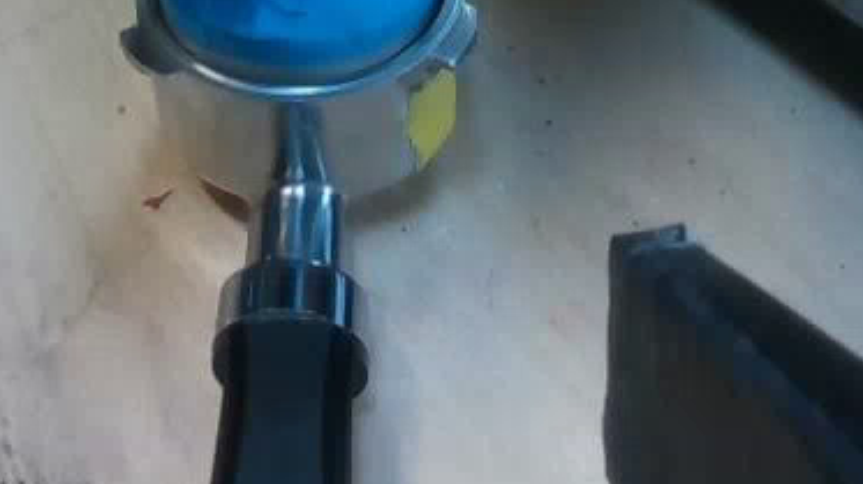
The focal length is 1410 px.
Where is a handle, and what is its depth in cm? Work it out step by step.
Location: (292, 374)
Endpoints: (218, 447), (350, 456)
Apparent size = sqrt((350 - 218)**2 + (456 - 447)**2) = 132 px
Actual size ~ 2.0 cm
Depth = focal length * actual size / apparent size = 1410 * 2.0 / 132 = 21.4 cm
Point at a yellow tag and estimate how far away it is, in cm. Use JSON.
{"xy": [431, 103], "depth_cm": 24.9}
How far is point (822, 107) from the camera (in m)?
0.281
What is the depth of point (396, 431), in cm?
24.1
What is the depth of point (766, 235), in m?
0.263
